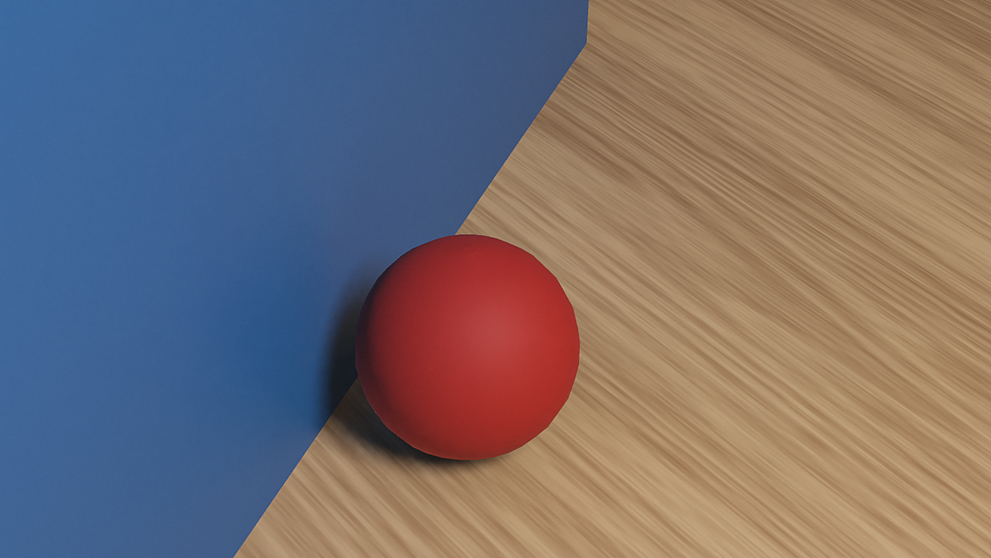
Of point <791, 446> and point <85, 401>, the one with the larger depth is point <791, 446>.
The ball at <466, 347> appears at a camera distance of 45 cm.
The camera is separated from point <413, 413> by 45 cm.
